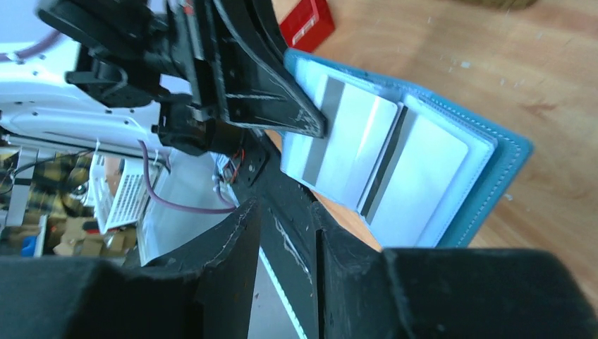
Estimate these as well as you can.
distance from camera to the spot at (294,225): 41.6 centimeters
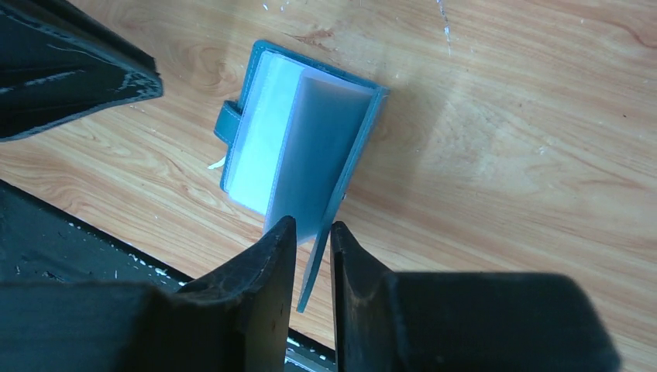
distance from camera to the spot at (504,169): 18.4 centimeters
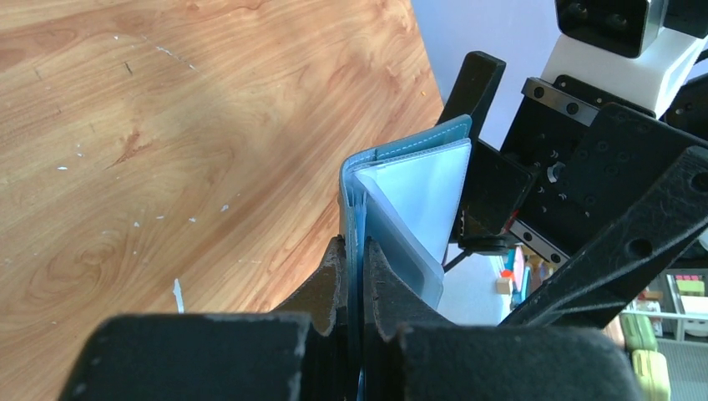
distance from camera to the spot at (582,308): 15.8 centimeters
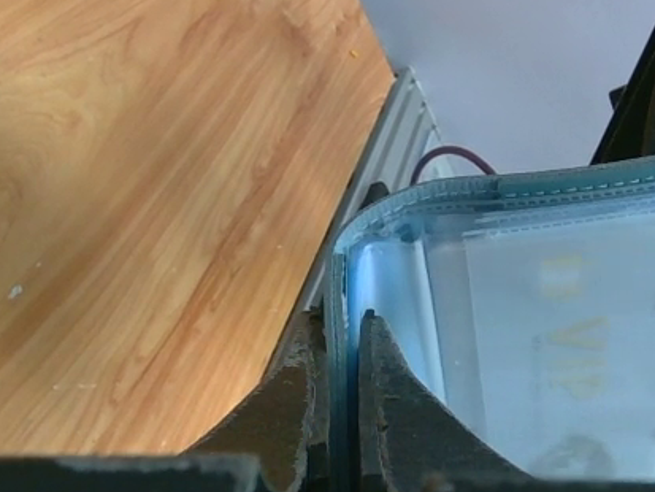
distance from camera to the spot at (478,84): 72.3 centimeters
